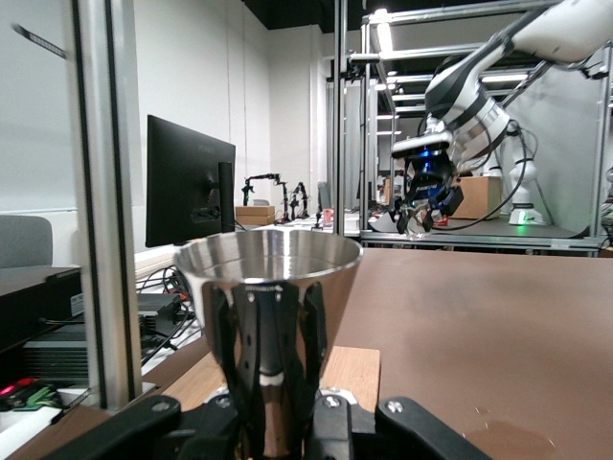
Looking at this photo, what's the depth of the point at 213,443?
Approx. 9.1 centimetres.

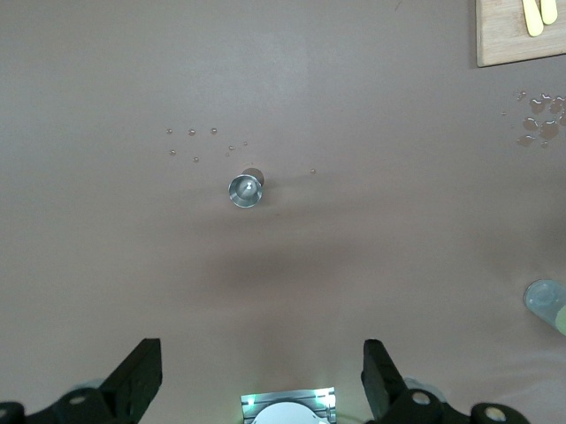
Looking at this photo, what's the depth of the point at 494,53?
Approx. 54.0 centimetres.

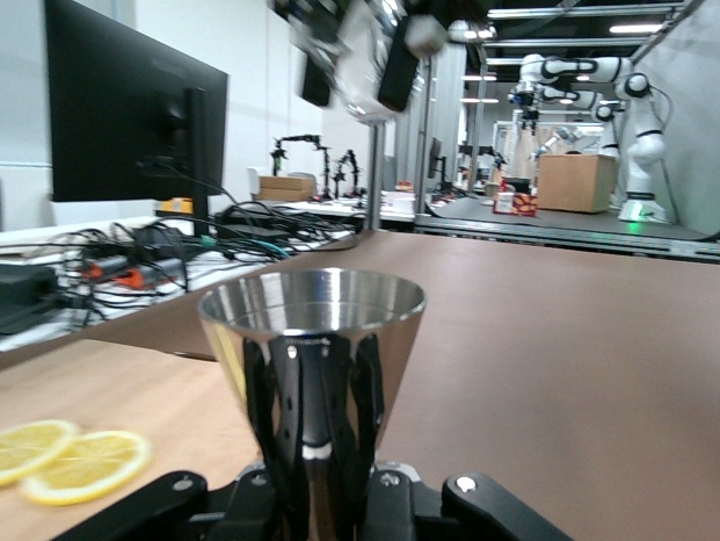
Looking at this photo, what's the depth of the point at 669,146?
Approx. 236.9 centimetres.

